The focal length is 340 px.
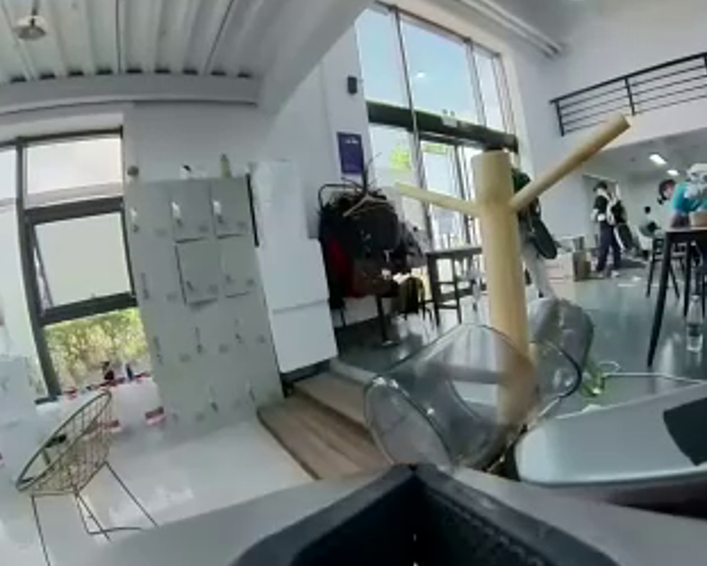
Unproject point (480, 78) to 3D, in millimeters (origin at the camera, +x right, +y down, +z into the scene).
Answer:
(2162, -3701, 5339)

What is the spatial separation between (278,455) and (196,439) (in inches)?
30.64

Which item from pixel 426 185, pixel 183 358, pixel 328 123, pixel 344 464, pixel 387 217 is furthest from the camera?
pixel 426 185

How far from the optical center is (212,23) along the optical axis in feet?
6.98

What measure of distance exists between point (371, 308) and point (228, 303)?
138.1 cm

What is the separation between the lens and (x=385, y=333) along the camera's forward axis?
2984mm

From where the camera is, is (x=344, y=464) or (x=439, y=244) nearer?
(x=344, y=464)

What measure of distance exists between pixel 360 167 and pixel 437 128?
1.85 m

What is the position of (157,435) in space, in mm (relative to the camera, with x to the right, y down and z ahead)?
(-1548, 1156, 2404)

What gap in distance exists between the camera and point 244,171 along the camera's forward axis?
2701 mm

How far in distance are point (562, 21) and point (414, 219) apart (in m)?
5.53

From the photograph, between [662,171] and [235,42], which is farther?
[662,171]

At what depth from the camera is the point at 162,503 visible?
61.27 inches

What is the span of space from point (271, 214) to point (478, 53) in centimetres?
538.7

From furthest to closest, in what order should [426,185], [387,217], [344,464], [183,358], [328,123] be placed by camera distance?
[426,185] > [328,123] > [387,217] > [183,358] > [344,464]

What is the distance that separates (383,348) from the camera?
2.89 metres

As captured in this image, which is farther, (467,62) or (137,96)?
(467,62)

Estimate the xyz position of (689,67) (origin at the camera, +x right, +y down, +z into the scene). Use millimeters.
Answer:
(5365, -3732, 3484)

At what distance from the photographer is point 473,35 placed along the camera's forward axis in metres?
5.11

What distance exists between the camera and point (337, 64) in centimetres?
357.4

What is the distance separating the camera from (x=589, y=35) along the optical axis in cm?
479.5

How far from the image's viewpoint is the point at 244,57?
2.65m

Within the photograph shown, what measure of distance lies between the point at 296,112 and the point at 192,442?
3111mm
